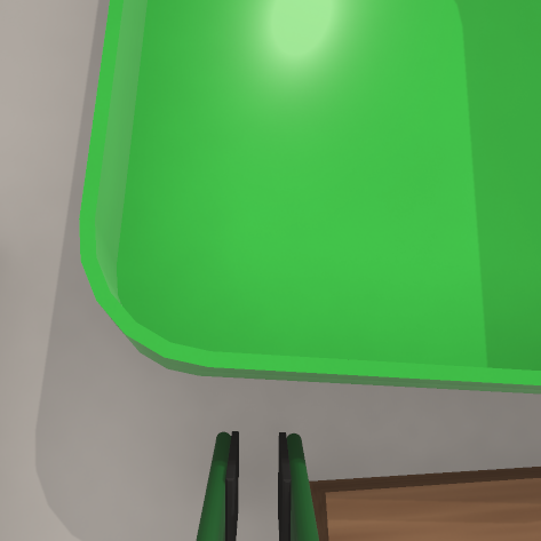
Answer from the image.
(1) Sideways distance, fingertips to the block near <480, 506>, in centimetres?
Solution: right: 6.0 centimetres
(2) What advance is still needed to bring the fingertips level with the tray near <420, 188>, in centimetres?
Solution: 4.6 centimetres
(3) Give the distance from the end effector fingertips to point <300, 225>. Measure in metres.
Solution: 0.076 metres
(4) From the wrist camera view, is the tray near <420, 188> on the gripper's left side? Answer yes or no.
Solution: no
